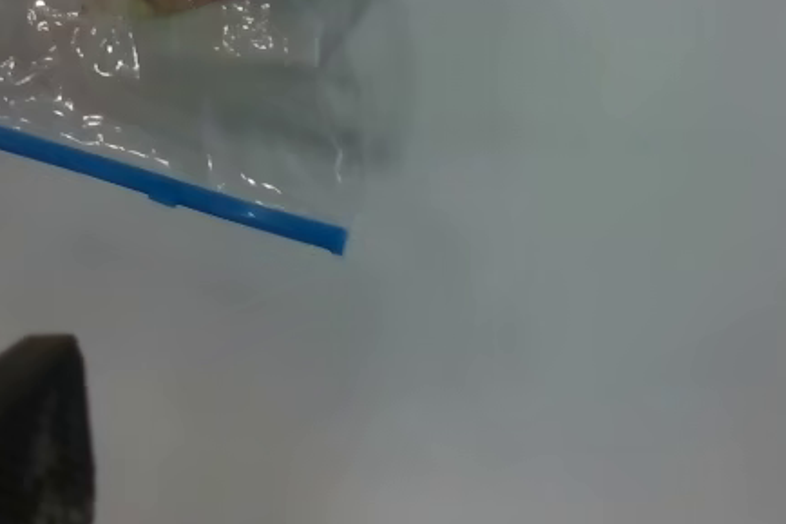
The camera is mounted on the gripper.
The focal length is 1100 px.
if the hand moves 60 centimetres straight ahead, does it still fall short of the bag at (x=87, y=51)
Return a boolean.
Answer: false
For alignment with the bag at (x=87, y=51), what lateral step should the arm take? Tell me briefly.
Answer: 15.2 centimetres to the left.
